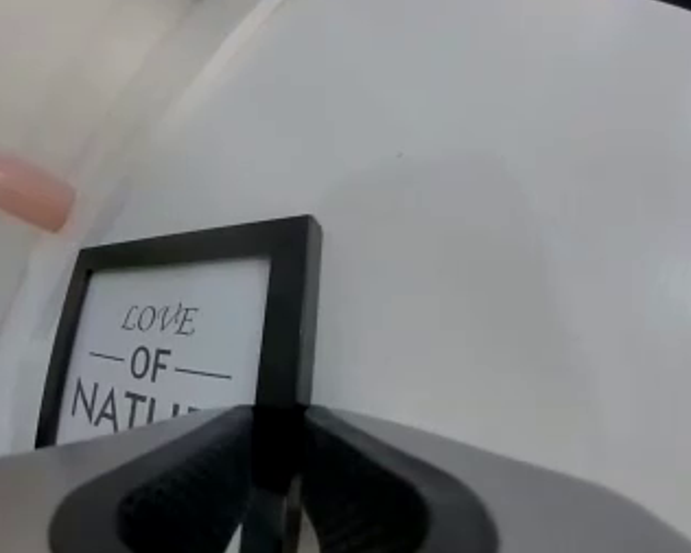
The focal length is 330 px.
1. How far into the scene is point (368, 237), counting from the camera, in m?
0.121 m
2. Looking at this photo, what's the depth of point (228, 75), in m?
0.209 m
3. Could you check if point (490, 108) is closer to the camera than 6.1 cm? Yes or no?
no
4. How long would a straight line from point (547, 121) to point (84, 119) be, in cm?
46.0 cm
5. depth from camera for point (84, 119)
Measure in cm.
30.2 cm
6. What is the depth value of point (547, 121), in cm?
10.4 cm
